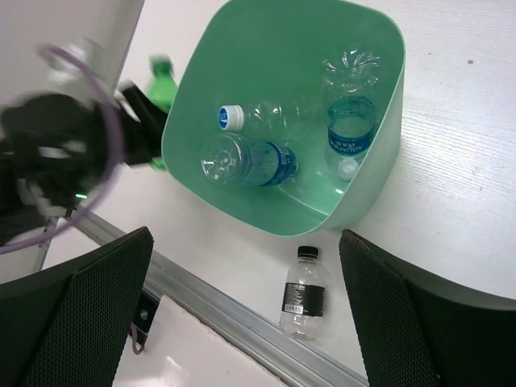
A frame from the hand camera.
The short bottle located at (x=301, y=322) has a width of fifty-nine millimetres.
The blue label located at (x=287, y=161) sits four hundred fifty-four millimetres from the camera.
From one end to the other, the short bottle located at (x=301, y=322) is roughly one hundred thirty-four millimetres.
